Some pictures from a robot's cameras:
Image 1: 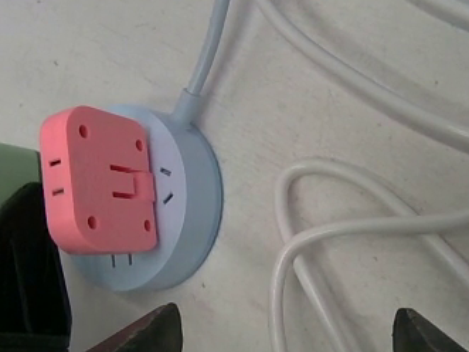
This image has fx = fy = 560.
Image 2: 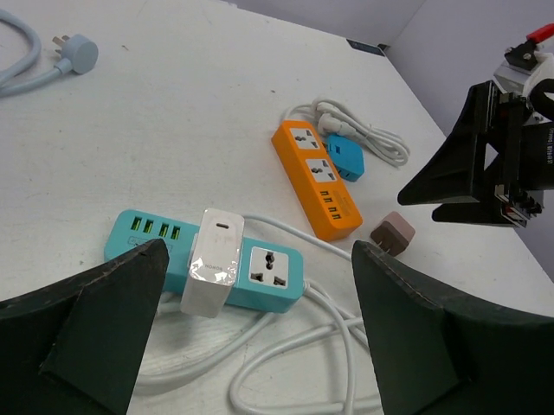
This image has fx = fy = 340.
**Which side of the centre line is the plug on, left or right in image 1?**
left

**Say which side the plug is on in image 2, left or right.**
left

